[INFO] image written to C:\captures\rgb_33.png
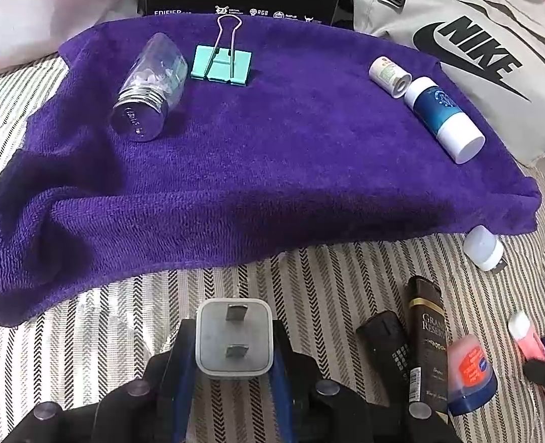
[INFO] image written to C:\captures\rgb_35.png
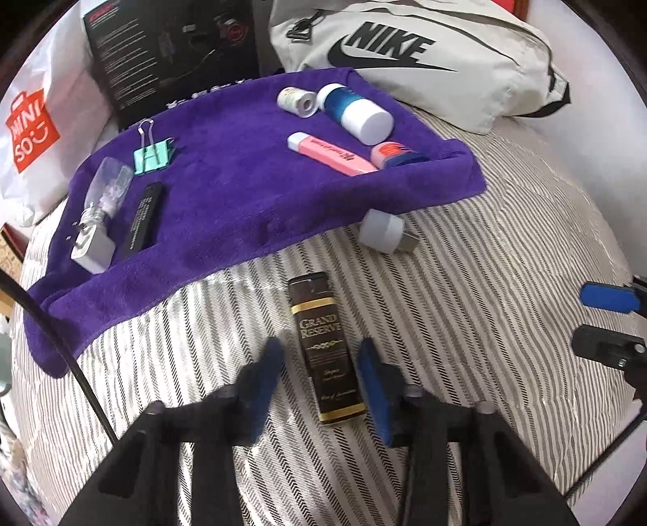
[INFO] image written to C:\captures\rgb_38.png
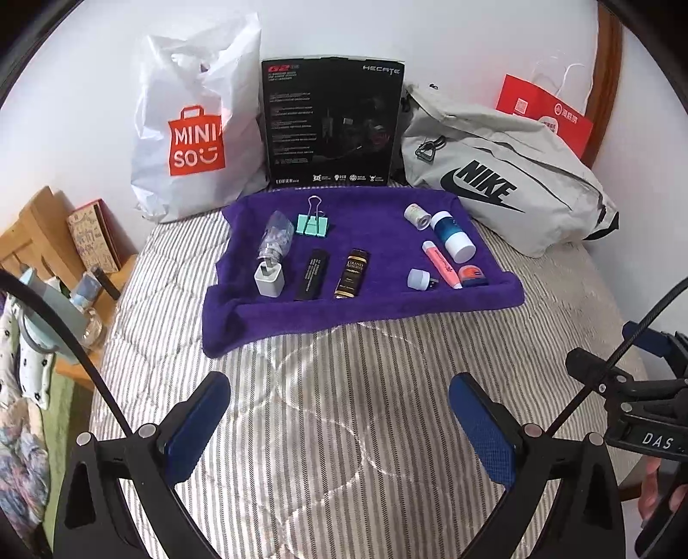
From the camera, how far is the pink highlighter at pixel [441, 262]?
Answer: 31.8 cm.
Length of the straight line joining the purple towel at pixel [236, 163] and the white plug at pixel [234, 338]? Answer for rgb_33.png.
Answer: 10.3 cm.
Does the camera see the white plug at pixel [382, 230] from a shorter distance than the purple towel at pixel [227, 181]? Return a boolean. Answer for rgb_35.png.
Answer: True
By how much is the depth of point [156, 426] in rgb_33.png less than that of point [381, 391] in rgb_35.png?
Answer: 2.3 cm.
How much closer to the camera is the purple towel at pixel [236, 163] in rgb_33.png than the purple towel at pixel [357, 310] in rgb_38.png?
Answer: 9.1 cm.
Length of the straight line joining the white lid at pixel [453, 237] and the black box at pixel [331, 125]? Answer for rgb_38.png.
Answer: 24.9 cm.
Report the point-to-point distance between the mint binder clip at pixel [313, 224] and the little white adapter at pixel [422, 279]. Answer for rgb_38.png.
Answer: 16.1 cm.
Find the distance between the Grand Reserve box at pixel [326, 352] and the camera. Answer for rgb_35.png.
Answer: 11.6 cm.
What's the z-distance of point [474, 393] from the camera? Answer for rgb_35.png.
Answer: 11.0 cm.
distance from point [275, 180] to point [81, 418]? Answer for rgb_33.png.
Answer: 14.2 cm.
